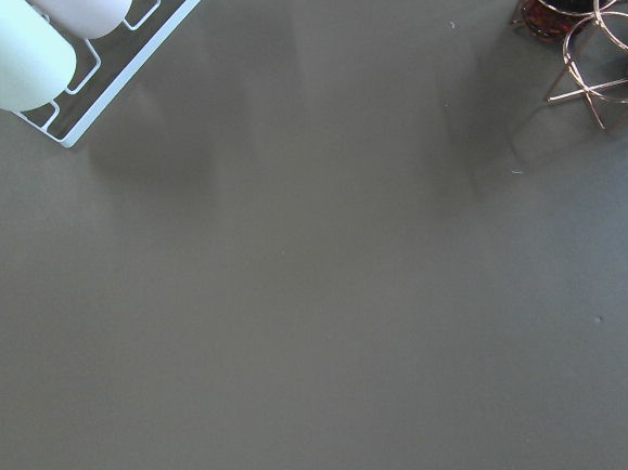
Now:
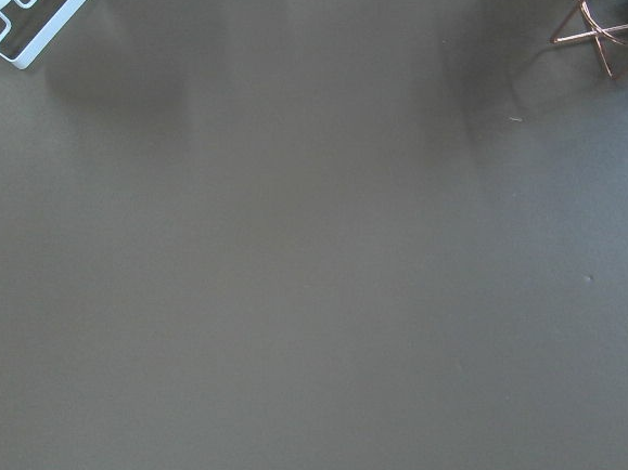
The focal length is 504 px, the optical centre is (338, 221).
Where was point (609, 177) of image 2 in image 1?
[609, 221]
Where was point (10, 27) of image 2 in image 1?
[58, 111]
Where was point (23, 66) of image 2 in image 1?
[69, 145]
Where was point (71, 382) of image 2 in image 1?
[110, 436]
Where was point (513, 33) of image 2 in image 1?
[509, 94]
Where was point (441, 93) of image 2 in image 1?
[446, 152]
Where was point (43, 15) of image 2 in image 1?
[88, 100]
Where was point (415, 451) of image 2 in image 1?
out of view
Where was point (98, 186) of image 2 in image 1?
[135, 250]
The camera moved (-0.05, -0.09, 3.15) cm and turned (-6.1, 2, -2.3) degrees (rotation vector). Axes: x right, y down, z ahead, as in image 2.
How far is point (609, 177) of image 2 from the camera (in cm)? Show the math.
In image 1: (609, 221)
Lens distortion: small
With the camera's turn undone = (609, 221) rotated by (6.1, -2, 2.3) degrees = (589, 178)
Parallax in x = 589 − 609 = -20 px
Pixels from centre = 589 − 338 = 251 px
Depth = (focal length × move right − pixels from centre × move ahead) / parallax = (504 × (-0.05) − 251 × 3.15) / (-20) = (-25.2 − 790.65) / (-20) = -815.85 / (-20) = 40.8 cm
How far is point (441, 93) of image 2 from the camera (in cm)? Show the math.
In image 1: (446, 152)
Lens distortion: small
With the camera's turn undone = (446, 152) rotated by (6.1, -2, 2.3) degrees = (433, 101)
Parallax in x = 433 − 441 = -8 px, too small to triangulate
Estimated depth ≈ 42.1 cm
